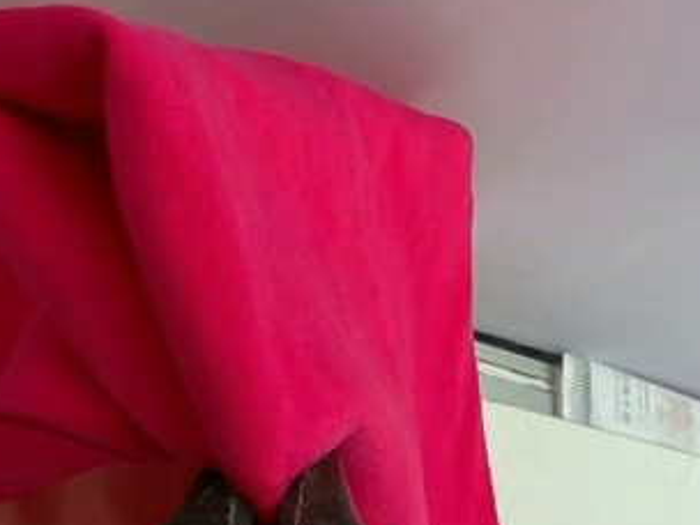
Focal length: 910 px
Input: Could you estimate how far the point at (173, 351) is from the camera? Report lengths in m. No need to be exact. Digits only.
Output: 0.12
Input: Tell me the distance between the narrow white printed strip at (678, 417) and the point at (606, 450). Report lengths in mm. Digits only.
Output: 103
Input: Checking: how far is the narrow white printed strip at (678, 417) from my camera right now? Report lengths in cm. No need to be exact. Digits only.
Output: 60
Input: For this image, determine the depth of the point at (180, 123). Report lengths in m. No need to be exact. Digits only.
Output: 0.12
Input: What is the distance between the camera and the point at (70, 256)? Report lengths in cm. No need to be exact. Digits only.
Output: 12
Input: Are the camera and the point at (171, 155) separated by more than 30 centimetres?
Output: No.
